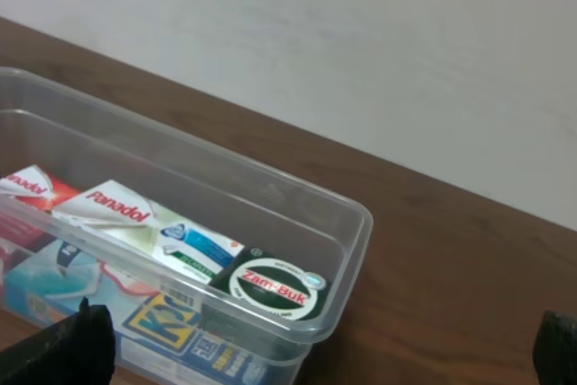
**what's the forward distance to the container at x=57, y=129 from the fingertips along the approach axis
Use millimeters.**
266

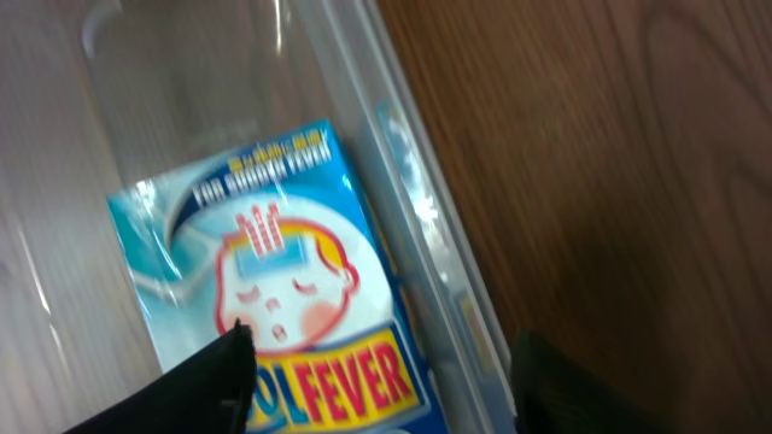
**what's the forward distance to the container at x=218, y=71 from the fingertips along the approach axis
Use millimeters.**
147

